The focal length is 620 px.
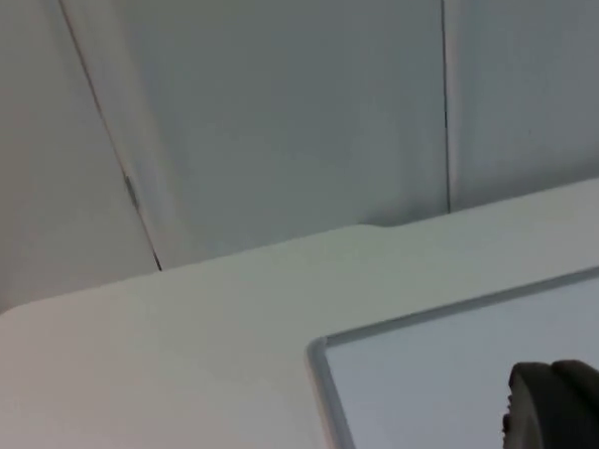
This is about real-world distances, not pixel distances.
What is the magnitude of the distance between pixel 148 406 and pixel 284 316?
0.17m

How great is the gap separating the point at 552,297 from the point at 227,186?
39.9cm

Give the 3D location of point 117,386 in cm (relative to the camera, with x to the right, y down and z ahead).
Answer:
(-18.8, 16.8, 64.4)

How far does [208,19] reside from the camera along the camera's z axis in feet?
2.19

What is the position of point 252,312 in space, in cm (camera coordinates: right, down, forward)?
(-5.4, 10.2, 71.1)

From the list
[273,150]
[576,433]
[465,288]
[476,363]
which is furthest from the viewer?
[273,150]

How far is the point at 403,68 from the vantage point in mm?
740

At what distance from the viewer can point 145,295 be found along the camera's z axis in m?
0.78

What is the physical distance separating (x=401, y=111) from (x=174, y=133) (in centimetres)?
27.7

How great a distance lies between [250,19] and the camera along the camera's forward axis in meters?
0.68

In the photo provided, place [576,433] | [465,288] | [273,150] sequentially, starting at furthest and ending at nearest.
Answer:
[273,150], [465,288], [576,433]

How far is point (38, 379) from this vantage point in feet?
2.23

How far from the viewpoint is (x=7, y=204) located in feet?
2.44

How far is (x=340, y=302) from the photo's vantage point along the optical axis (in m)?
0.70

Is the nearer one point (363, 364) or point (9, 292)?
point (363, 364)

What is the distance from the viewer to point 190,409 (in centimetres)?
59.6

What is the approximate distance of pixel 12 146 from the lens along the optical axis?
2.302ft

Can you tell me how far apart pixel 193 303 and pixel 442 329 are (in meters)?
0.30

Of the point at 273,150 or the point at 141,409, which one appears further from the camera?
the point at 273,150

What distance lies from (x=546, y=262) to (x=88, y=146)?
53.5 cm

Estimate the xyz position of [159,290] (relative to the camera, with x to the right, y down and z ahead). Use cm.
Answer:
(-17.7, 8.4, 78.5)

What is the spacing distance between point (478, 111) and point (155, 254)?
1.494ft

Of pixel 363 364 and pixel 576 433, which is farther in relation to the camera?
pixel 363 364
